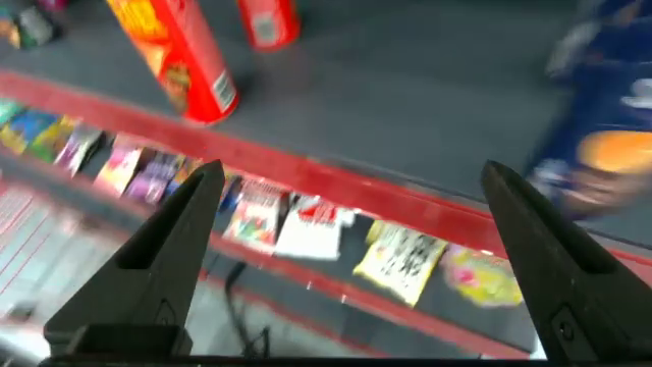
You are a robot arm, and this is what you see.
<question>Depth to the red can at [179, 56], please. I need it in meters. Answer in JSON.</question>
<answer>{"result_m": 0.28}</answer>
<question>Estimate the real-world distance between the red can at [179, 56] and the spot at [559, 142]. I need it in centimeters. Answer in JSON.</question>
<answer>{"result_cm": 29}</answer>
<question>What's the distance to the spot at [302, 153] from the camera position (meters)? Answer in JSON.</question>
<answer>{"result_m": 0.31}</answer>
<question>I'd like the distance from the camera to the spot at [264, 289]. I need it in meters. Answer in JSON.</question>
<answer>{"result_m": 1.09}</answer>
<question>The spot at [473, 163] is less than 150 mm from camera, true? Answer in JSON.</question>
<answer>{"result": false}</answer>
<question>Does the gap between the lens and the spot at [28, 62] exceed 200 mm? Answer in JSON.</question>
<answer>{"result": true}</answer>
